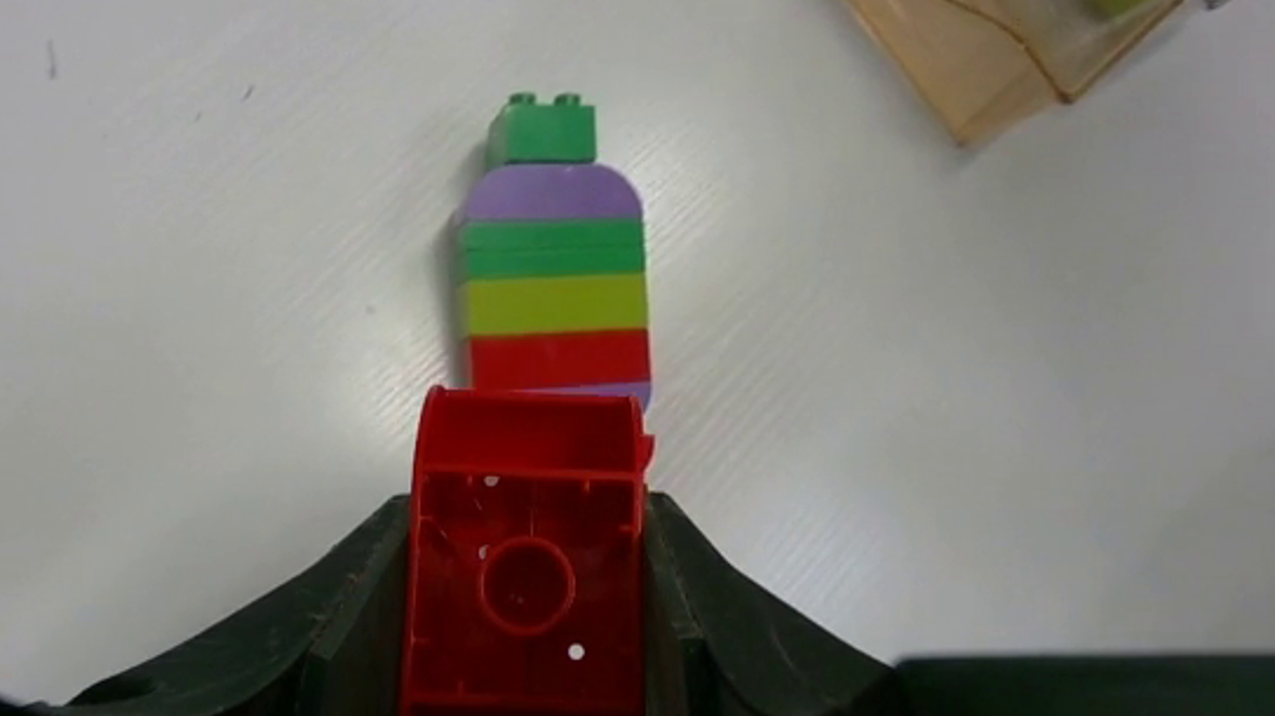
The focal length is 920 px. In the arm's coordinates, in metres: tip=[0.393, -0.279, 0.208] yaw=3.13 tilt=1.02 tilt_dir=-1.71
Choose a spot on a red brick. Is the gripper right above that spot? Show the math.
Red brick: pixel (527, 632)
Where the gripper would land: (528, 512)
Error right in the image ≈ -0.005 m
Error up in the image ≈ -0.016 m
Image right, in the arm's axes = (cos(yaw), sin(yaw)) = (cos(3.13), sin(3.13)) = (-1.000, 0.012)
Image up, in the arm's axes = (-sin(yaw), cos(yaw)) = (-0.012, -1.000)
Move = error right × image right + error up × image up = -0.005 × (-1.000, 0.012) + (-0.016) × (-0.012, -1.000) = (0.005, 0.016) m
Target = tip + move = (0.393, -0.279) + (0.005, 0.016) = (0.398, -0.263) m
Distance to move = √(0.005² + 0.016²) = 0.017 m
Lined up (within 0.02 m)? 0.017 < 0.02, so yes
